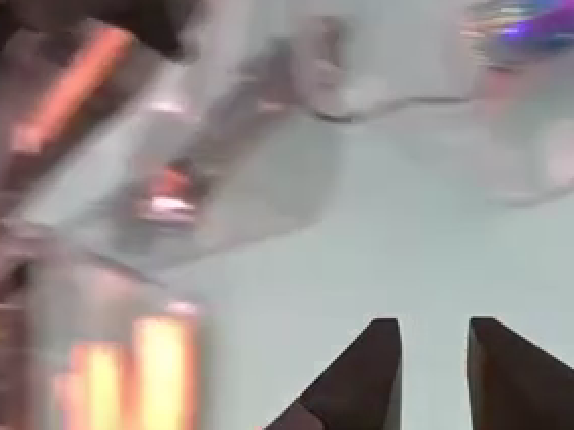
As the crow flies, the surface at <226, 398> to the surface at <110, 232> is 20 centimetres.
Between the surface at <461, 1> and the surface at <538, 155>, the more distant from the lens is the surface at <461, 1>.
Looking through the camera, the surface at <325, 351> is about 33 centimetres away.
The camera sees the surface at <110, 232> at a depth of 52 centimetres.
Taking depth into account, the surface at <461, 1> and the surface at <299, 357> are 21 centimetres apart.
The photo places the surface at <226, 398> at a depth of 37 centimetres.
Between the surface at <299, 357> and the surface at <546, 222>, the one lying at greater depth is the surface at <299, 357>.
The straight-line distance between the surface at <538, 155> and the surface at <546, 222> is 3 centimetres.
